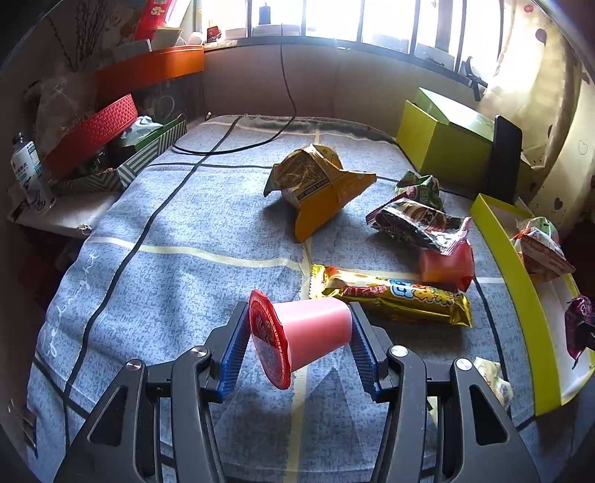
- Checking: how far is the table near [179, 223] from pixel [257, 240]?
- roughly 8.3 centimetres
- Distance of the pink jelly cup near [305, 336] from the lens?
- Somewhere near 8.6 centimetres.
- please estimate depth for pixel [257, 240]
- It's roughly 19.2 centimetres from the lens.
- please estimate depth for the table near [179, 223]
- 20.0 centimetres or so.
